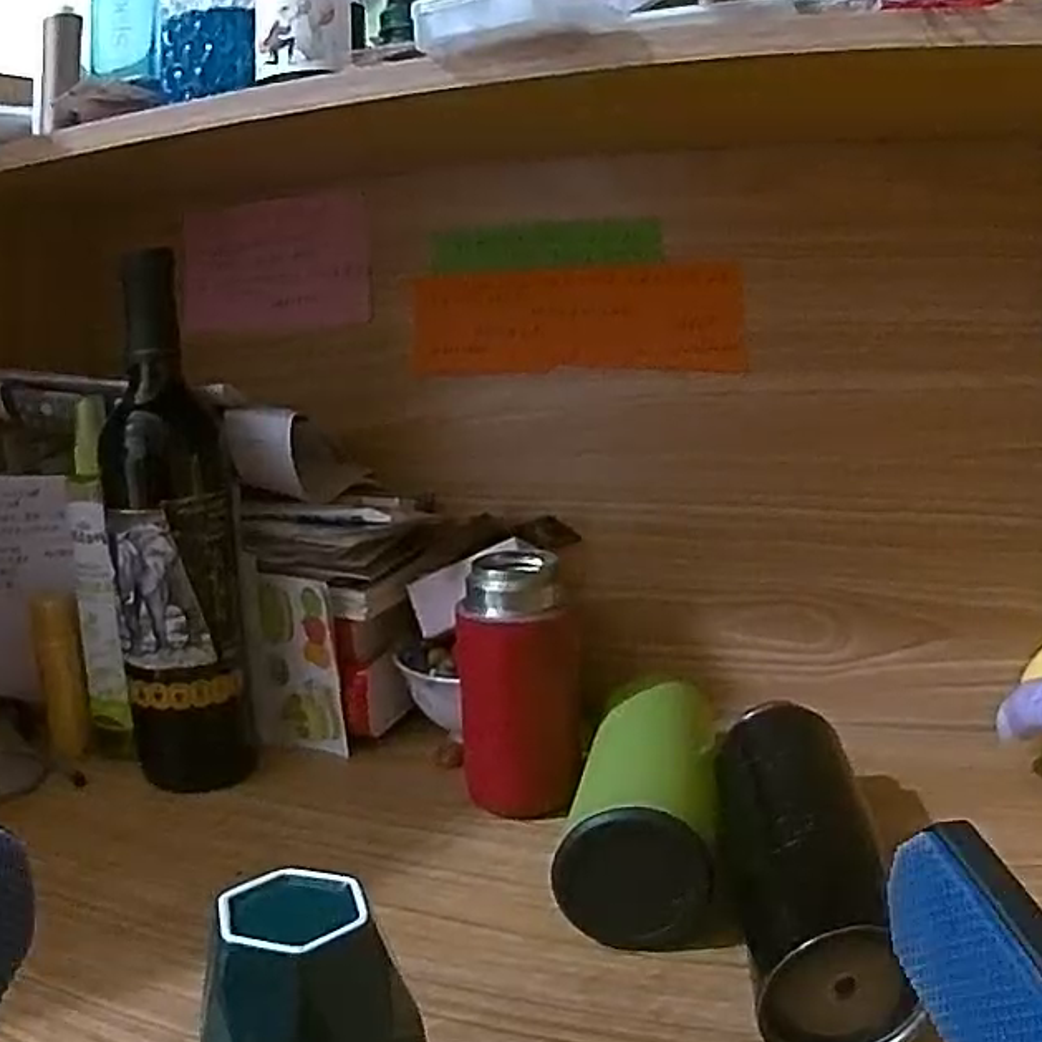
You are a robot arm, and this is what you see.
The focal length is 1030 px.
In the camera image, which way does the gripper travel when it goes straight from the wine bottle at column 166, row 482 over to the black tumbler: left or right?
A: right
B: left
=> A
Tracing a straight line with your finger from the black tumbler toward the wine bottle at column 166, row 482, do you move left or right?
A: right
B: left
=> B
